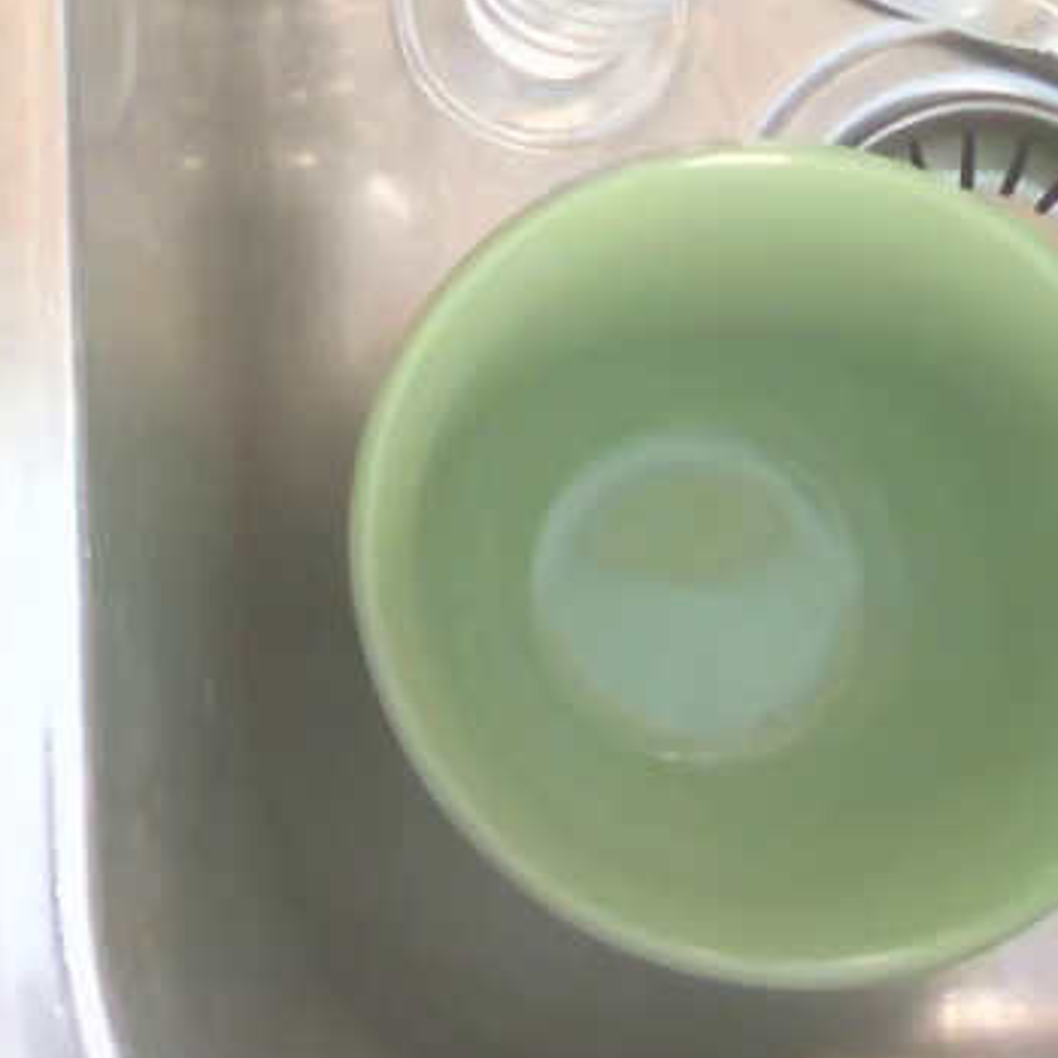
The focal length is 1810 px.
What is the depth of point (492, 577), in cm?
39.0
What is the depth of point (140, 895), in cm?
24.1
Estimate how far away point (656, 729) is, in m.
0.405
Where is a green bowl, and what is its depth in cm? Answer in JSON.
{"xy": [783, 532], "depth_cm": 41.0}
